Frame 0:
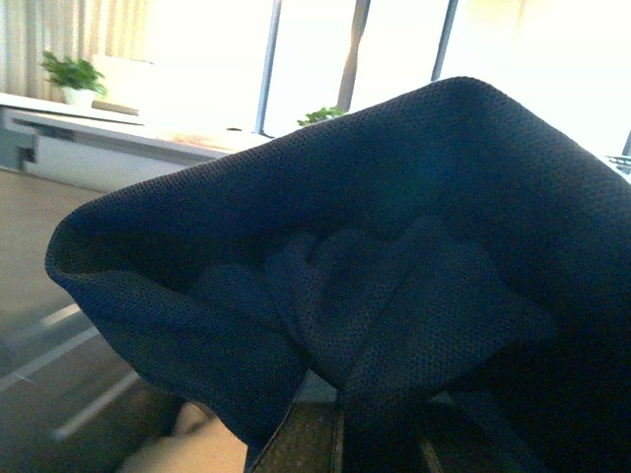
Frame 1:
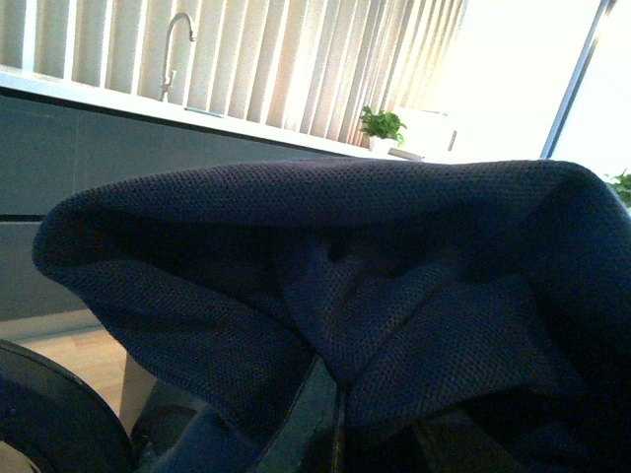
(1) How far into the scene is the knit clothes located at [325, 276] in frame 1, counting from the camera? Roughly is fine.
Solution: 8 centimetres
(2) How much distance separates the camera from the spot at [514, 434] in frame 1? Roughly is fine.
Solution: 8 centimetres
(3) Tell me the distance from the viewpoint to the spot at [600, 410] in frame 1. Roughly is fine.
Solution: 7 centimetres
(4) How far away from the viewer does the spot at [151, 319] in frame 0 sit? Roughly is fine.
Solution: 8 centimetres
